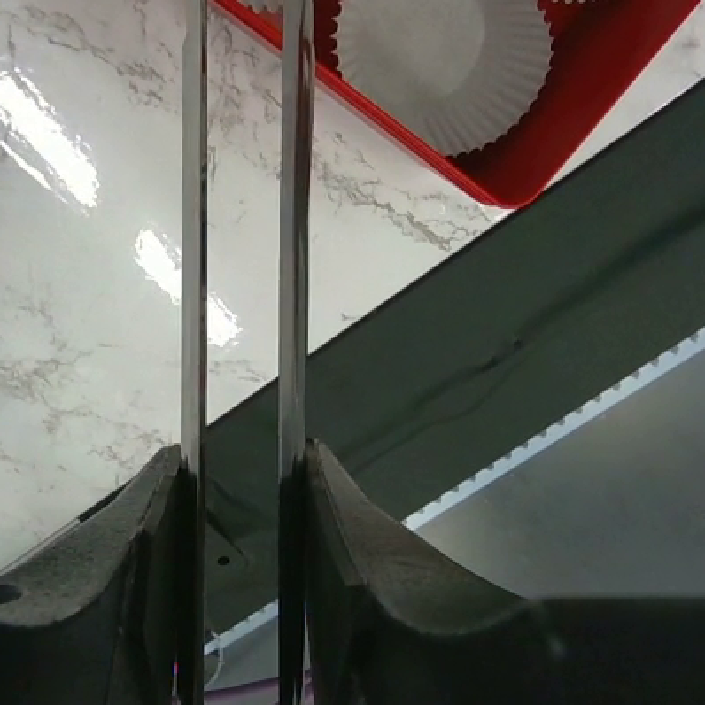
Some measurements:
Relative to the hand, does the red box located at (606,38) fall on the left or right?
right
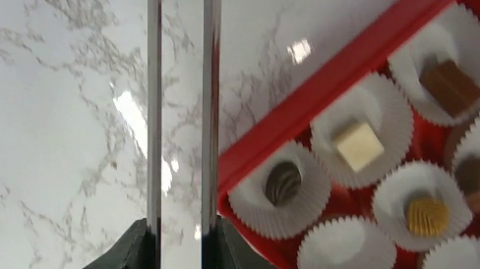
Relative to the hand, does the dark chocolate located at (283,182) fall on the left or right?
right
